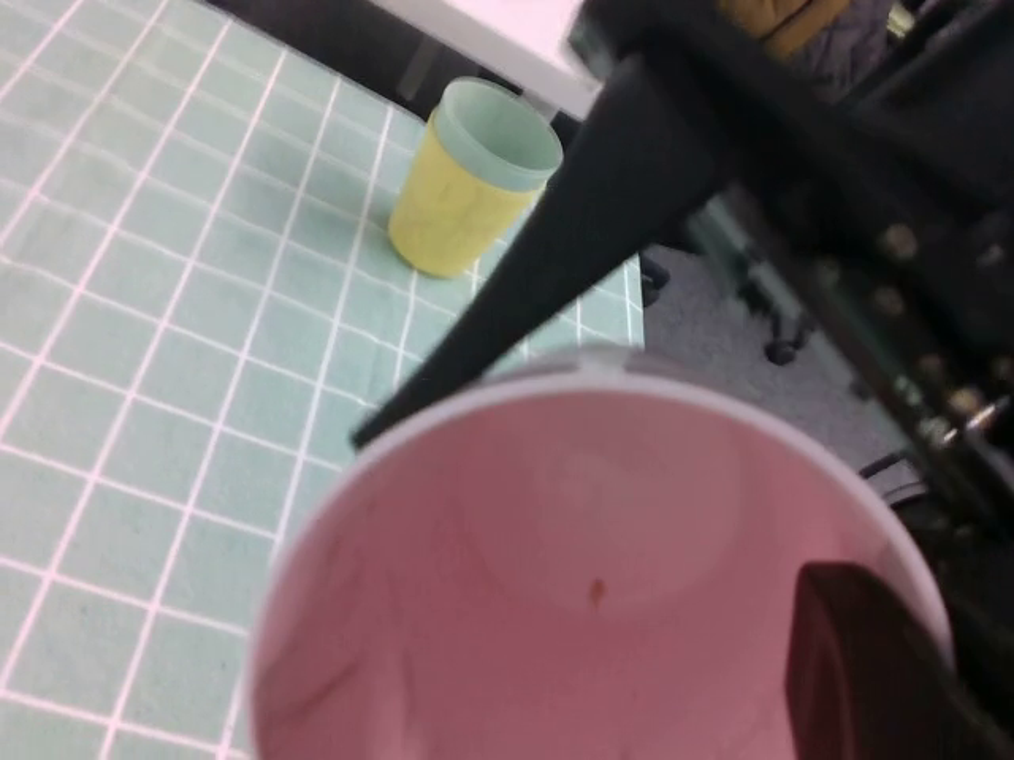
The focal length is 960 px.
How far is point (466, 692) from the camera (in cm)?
15.3
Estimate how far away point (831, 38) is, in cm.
156.2
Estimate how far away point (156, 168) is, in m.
0.525
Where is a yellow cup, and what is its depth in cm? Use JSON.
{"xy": [468, 178], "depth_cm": 52.6}
